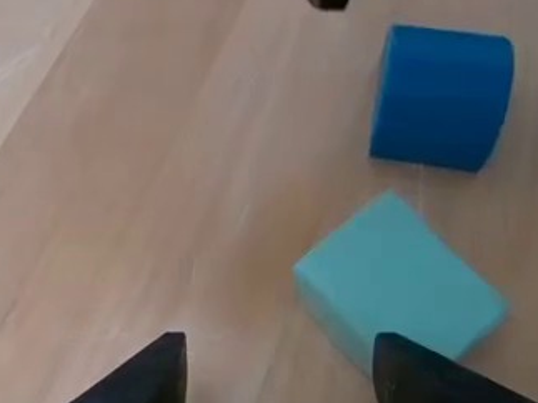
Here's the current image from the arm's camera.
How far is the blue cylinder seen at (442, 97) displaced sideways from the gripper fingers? Right 0.043 m.
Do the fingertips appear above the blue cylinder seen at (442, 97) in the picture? No.
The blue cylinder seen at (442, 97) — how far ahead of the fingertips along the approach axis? 0.041 m.
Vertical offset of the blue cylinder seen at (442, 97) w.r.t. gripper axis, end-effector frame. Up 0.050 m.
